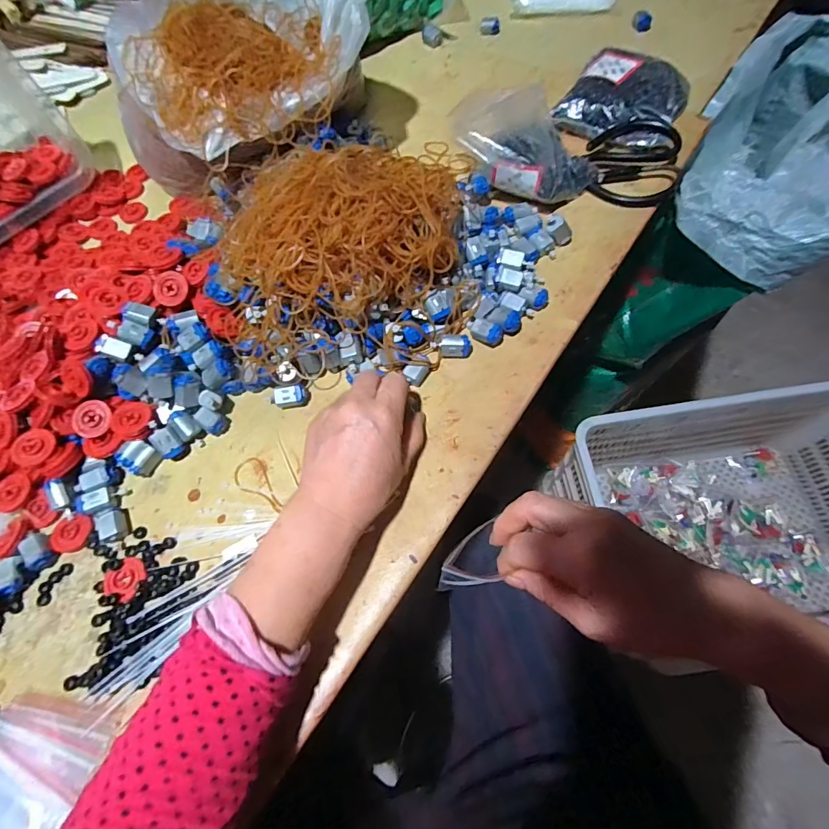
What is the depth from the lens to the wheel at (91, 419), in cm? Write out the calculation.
Edge pixels: (71, 419), (112, 419)
Actual span across the view ≈ 3.6 cm
Span in the image = 112 - 71 = 41 px
Focal length ≈ 440 px
Depth = focal length × actual span / span in the image = 440 × 3.6 / 41 = 38.6 cm
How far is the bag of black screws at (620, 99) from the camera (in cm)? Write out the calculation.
Edge pixels: (552, 112), (689, 85)
Actual span across the view ≈ 16.3 cm
Span in the image = √((689 - 552)² + (112 - 85)²) = 140 px
Depth = focal length × actual span / span in the image = 440 × 16.3 / 140 = 51.2 cm
